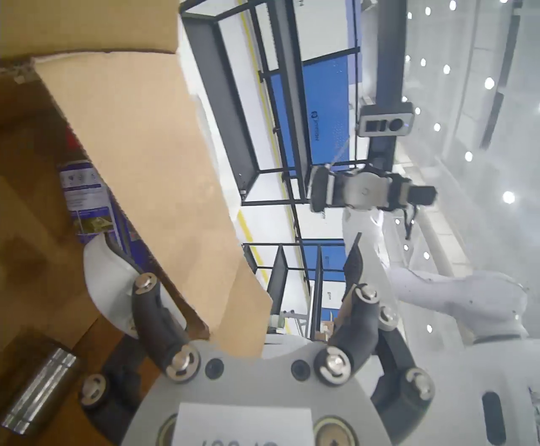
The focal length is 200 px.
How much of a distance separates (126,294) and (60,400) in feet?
0.66

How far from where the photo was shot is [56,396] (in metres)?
0.15

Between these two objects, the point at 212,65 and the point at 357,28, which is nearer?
the point at 212,65

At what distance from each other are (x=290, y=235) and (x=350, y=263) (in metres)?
3.56

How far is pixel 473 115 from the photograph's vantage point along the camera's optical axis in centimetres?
347.1

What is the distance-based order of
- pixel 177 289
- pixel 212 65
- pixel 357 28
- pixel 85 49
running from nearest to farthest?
pixel 85 49 → pixel 177 289 → pixel 212 65 → pixel 357 28

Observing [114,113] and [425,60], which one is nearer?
[114,113]

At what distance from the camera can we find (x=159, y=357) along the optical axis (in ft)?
0.20

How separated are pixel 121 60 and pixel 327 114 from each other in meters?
2.88

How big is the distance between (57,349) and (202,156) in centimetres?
22.2

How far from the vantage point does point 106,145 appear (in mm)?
103

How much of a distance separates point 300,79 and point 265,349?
1061mm

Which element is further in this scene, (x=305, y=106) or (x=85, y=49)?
(x=305, y=106)

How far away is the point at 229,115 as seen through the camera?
993 millimetres

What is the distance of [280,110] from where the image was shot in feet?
9.01

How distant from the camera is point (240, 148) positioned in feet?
3.59

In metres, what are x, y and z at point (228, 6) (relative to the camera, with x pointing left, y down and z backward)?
(0.279, -2.084, -1.764)

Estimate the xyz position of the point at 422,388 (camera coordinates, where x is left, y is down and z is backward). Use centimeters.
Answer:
(-5.3, 5.2, -5.9)

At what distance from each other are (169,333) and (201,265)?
120mm

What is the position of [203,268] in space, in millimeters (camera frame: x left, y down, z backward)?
(51, 39, -187)

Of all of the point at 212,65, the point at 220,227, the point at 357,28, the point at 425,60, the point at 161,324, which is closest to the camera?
the point at 161,324

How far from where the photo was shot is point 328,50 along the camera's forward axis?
2081 millimetres

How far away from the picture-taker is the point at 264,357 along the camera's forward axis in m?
0.49
